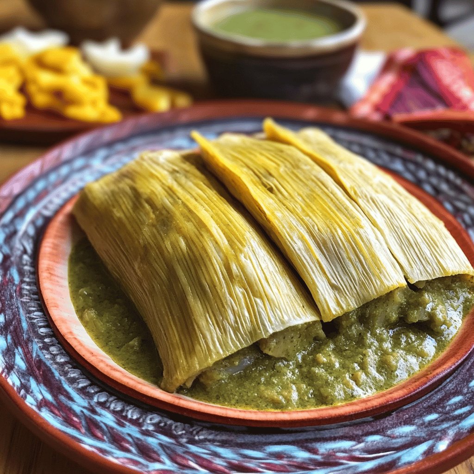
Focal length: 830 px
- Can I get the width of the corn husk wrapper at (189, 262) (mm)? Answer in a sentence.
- The estimated width of the corn husk wrapper at (189, 262) is 75 millimeters.
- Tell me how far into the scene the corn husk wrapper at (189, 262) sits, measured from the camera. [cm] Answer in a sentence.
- The corn husk wrapper at (189, 262) lies at roughly 42.9 centimeters from the camera.
